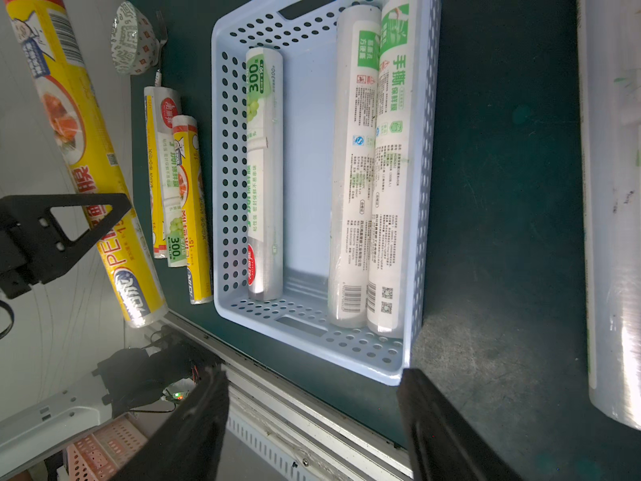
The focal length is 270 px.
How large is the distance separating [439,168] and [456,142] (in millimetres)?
26

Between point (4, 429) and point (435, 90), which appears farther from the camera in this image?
point (4, 429)

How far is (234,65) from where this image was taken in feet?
1.11

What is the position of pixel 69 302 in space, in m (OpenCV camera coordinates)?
(-0.580, 0.132, 0.594)

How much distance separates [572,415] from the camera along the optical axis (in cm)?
24.1

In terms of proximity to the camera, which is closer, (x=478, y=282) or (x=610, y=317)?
(x=610, y=317)

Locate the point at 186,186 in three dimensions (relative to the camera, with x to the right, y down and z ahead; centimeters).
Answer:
(-22.8, -8.5, 44.5)

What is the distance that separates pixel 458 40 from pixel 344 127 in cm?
12.9

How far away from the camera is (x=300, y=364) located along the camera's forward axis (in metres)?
0.39

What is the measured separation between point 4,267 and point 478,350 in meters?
0.41

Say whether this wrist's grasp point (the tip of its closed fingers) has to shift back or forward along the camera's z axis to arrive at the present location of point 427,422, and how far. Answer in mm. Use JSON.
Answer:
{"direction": "back", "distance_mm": 17}

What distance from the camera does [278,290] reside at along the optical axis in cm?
37.0

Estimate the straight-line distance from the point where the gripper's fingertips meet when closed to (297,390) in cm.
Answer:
34.3

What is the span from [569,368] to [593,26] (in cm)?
24.1

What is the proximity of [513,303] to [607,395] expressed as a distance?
0.254ft

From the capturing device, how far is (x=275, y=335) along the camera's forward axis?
11.71 inches

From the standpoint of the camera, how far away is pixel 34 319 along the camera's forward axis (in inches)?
21.65

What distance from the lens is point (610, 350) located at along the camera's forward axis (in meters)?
0.20

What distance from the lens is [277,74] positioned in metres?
0.34

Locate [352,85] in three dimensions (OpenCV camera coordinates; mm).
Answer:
(31, -142, 265)

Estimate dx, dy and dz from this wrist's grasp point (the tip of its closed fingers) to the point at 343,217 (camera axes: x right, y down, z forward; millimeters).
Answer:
(23, -72, 187)

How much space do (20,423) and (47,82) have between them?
1.335 feet

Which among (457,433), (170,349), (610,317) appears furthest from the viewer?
(170,349)

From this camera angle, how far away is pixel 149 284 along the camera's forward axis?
0.880 feet

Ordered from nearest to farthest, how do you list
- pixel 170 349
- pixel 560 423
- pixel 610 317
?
pixel 610 317, pixel 560 423, pixel 170 349

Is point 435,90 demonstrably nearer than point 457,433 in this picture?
No

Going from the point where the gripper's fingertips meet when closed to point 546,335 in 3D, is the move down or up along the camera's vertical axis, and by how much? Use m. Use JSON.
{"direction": "down", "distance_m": 0.027}
